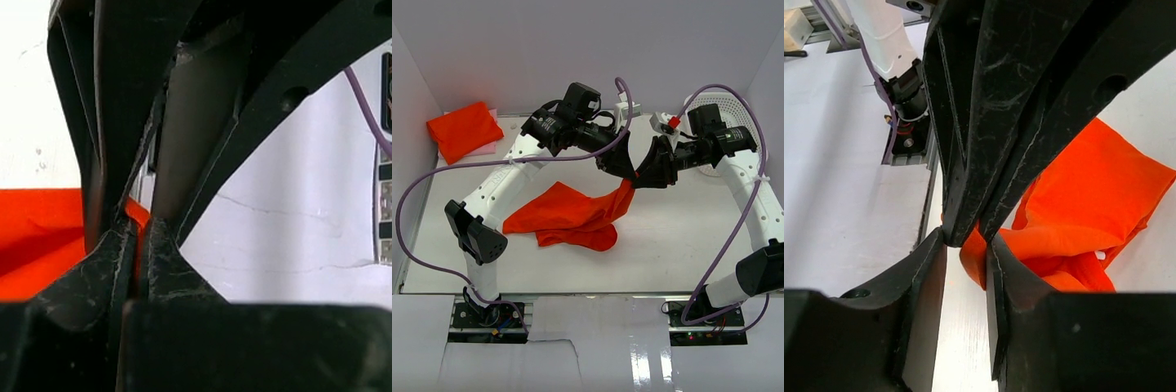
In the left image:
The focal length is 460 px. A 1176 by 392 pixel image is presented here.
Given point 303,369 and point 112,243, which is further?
point 112,243

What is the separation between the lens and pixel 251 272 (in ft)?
2.114

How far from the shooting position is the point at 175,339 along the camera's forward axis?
0.033 m

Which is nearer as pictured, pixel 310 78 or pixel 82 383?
pixel 82 383

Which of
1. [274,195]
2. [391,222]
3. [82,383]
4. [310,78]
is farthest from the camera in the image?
[391,222]

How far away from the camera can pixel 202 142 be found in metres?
0.138

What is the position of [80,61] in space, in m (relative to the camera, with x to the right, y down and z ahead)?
(-0.033, -0.039, 0.129)

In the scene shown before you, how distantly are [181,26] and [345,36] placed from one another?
0.036 metres

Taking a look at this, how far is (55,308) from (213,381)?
5.2 cm

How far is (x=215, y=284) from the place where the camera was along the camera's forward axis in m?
0.597

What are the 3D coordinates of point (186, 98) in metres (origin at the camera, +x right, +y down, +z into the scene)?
(-0.003, -0.033, 0.154)

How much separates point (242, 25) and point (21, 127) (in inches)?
15.08

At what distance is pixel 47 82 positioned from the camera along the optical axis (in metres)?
0.478

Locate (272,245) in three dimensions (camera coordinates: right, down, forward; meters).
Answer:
(0.109, 0.071, 0.678)

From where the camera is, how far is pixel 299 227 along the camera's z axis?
71.9 cm

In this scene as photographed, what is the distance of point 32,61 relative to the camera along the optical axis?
0.469 meters

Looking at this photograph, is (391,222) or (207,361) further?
(391,222)

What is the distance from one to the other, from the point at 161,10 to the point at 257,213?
0.588m

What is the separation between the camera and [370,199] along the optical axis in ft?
2.790

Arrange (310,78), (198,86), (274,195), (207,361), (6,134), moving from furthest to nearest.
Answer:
(274,195)
(6,134)
(198,86)
(310,78)
(207,361)

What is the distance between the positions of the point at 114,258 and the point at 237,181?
21.55 inches

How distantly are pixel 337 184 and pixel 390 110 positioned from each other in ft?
0.739

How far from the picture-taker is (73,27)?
12.6cm
